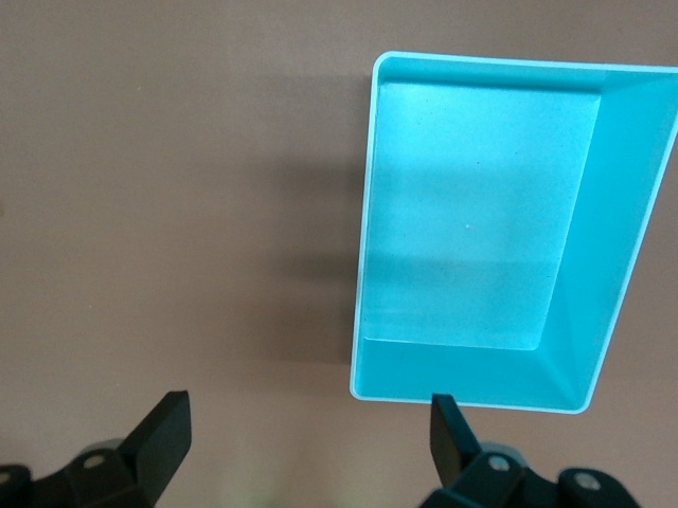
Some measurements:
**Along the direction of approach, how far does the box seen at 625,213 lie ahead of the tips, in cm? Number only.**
20.7

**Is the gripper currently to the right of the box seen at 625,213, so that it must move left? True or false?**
False.

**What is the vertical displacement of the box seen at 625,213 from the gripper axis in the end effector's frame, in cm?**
up: 7.4

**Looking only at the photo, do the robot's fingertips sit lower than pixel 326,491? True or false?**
False.

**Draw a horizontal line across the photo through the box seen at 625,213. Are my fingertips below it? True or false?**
True.

